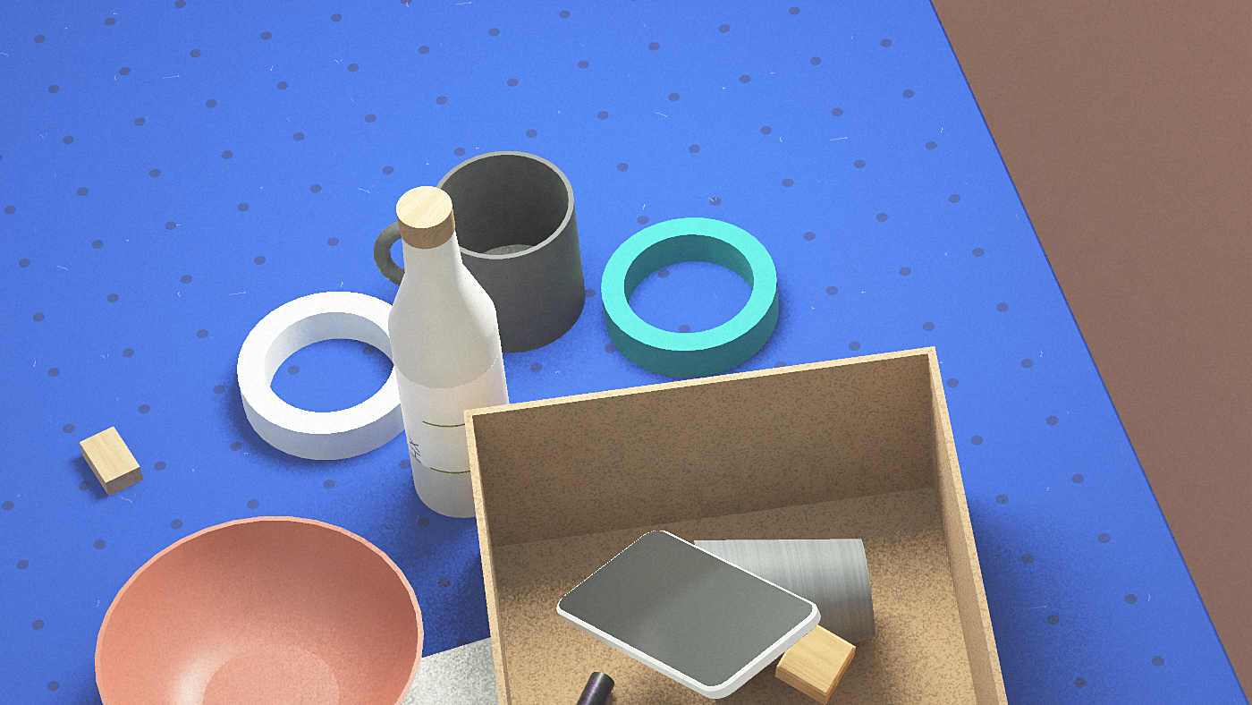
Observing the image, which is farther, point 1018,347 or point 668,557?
point 1018,347

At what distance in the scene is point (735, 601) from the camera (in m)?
2.626

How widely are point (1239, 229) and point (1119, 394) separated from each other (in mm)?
205

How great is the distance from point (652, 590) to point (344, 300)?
335 millimetres

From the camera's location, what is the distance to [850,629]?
8.842 ft

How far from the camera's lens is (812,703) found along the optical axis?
8.911 feet

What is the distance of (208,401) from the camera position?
289.1 cm

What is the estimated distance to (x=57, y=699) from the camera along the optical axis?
9.055 feet

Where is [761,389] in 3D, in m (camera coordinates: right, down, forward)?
(0.074, 0.020, 2.725)

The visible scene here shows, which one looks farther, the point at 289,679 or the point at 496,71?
the point at 496,71

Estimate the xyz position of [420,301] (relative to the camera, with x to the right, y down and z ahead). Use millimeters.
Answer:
(-111, -28, 2699)

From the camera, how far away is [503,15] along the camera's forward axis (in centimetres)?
307.5

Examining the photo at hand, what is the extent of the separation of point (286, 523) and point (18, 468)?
0.645ft

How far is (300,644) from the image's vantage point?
9.075 ft

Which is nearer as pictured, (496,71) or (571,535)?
(571,535)

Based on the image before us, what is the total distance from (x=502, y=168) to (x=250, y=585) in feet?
0.982

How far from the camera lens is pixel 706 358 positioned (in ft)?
9.396
